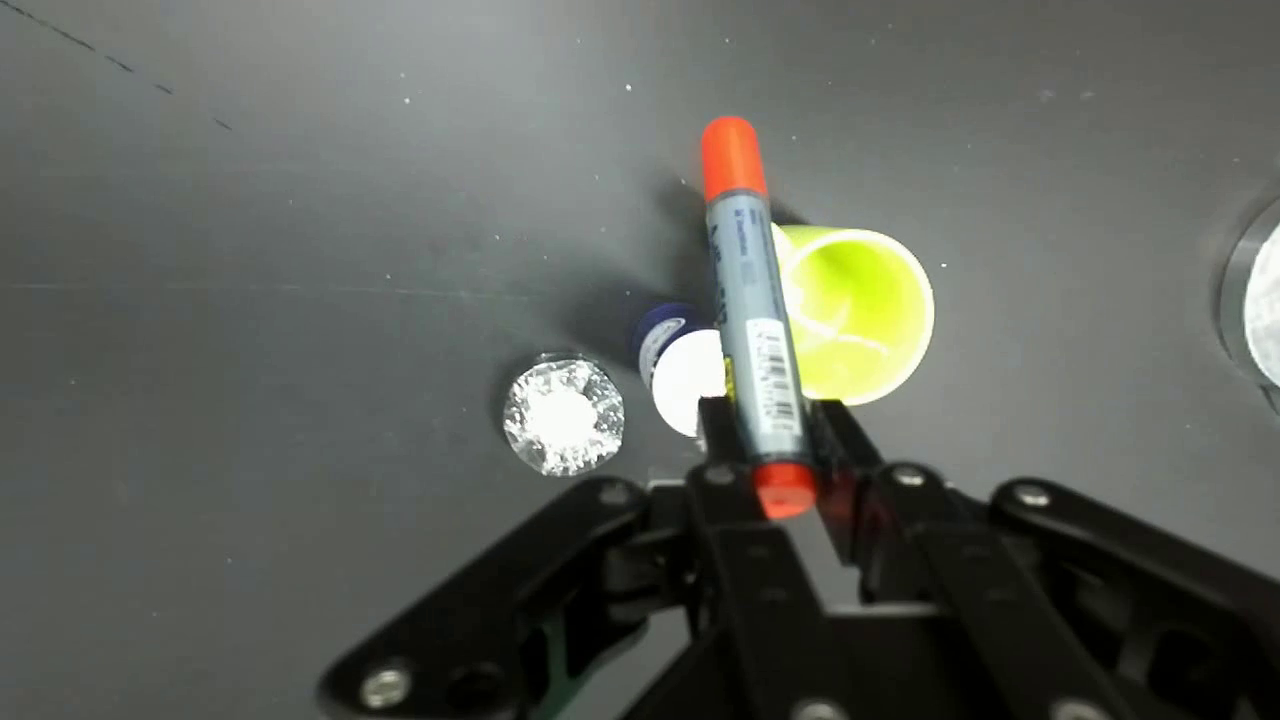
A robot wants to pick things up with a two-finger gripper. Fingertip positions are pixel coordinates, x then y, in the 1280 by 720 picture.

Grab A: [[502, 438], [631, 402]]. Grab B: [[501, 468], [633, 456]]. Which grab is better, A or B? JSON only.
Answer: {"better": "A", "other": "slips"}

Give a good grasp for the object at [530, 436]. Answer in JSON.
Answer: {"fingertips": [[490, 417], [637, 404]]}

